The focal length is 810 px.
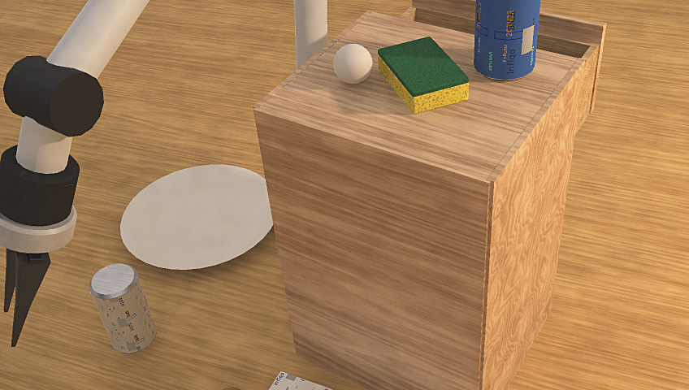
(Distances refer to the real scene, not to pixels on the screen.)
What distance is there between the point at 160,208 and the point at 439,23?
1.962ft

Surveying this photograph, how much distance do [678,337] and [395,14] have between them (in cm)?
104.5

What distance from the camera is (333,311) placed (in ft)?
3.31

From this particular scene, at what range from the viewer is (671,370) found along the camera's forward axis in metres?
1.06

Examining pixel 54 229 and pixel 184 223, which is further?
pixel 184 223

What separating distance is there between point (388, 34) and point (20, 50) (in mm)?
1223

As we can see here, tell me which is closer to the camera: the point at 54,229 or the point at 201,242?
the point at 54,229

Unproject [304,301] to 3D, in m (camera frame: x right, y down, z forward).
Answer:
(-0.051, 0.136, 1.031)

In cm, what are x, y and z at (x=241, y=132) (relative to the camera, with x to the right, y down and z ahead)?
(-19.8, -12.1, 155.4)

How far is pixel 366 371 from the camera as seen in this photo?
105.0 cm

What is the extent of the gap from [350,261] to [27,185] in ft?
1.19

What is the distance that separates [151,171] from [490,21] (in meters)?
0.83

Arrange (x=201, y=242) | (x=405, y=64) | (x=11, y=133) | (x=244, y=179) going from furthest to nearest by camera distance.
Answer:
(x=11, y=133), (x=244, y=179), (x=201, y=242), (x=405, y=64)

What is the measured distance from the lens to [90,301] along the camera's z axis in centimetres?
123.6

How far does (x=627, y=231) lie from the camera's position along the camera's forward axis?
49.83 inches

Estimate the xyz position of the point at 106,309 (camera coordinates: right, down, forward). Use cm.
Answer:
(-32.2, 15.5, 108.9)

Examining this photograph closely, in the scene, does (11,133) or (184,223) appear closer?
(184,223)

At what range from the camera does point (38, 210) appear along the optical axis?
0.75 meters

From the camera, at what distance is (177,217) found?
1367 millimetres

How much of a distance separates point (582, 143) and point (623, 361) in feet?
1.61

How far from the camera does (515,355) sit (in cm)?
103.9

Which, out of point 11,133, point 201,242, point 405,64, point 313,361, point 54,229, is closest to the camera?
point 54,229

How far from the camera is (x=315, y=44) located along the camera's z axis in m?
1.14
